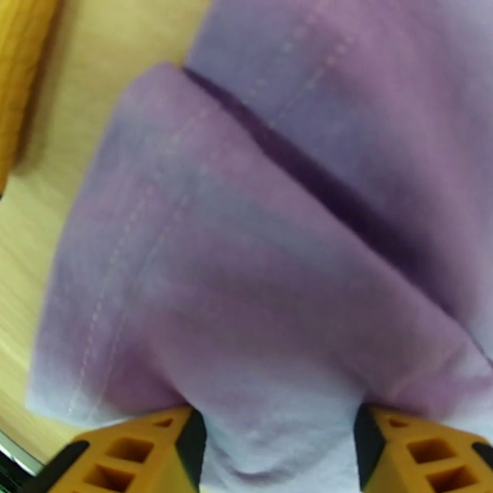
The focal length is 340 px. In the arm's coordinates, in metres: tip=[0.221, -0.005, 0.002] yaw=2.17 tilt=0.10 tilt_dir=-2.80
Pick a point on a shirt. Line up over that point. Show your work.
Shirt: pixel (272, 267)
Going straight down, the gripper lands at: (284, 420)
Offset right in the picture ~ -0.004 m
Offset up in the picture ~ 0.050 m
Picture right, in the arm's axes = (cos(yaw), sin(yaw)) = (cos(2.17), sin(2.17)) = (-0.564, 0.826)
Picture up, in the arm's axes = (-sin(yaw), cos(yaw)) = (-0.826, -0.564)
Move = offset right * picture right + offset up * picture up = -0.004 * (-0.564, 0.826) + 0.050 * (-0.826, -0.564) = (-0.039, -0.032) m
Goal = tip + move = (0.221, -0.005) + (-0.039, -0.032) = (0.182, -0.037) m
Distance to move = sqrt((-0.039)**2 + (-0.032)**2) = 0.050 m
Already lined up (within 0.02 m)? 0.050 >= 0.02, so no
